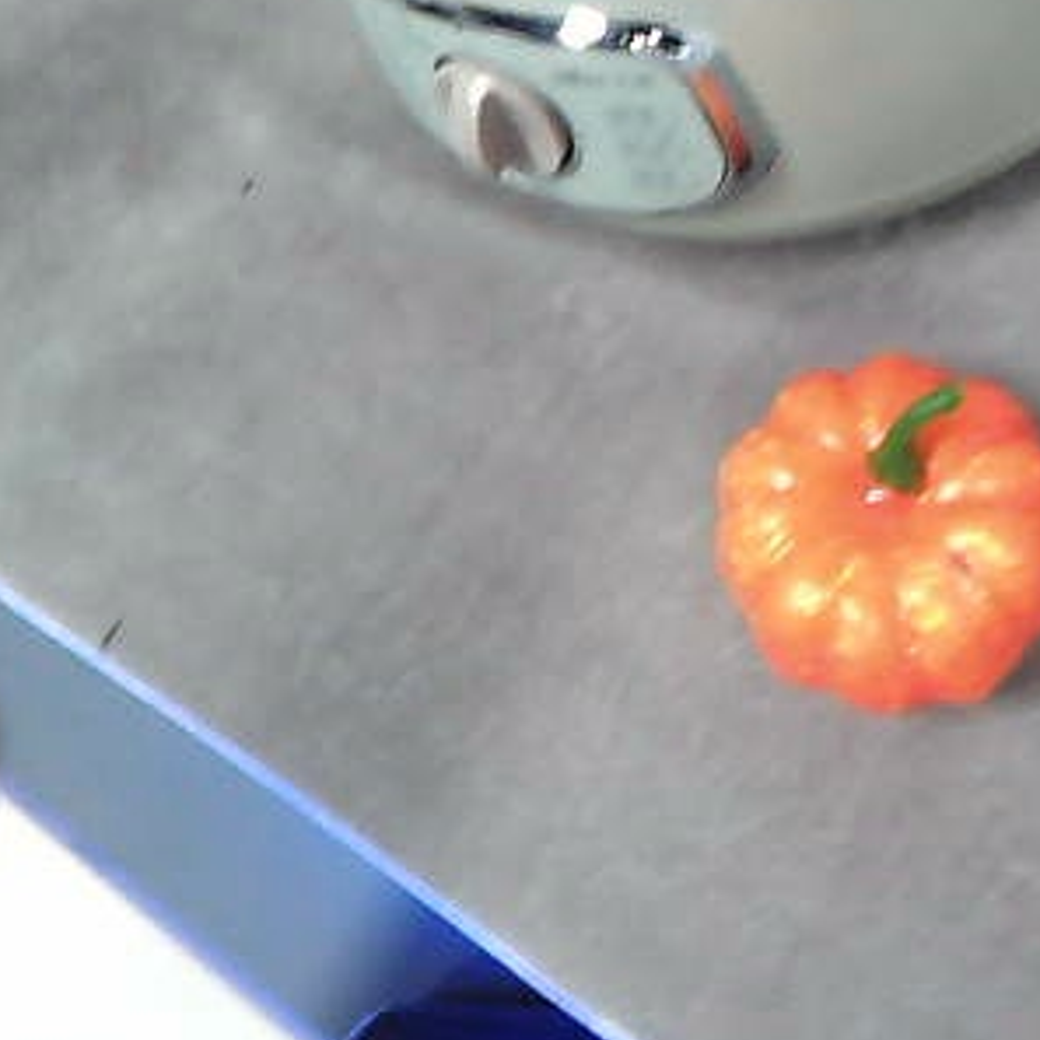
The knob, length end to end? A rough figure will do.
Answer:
It's 4 centimeters long.
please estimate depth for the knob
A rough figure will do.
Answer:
Roughly 38 centimeters.
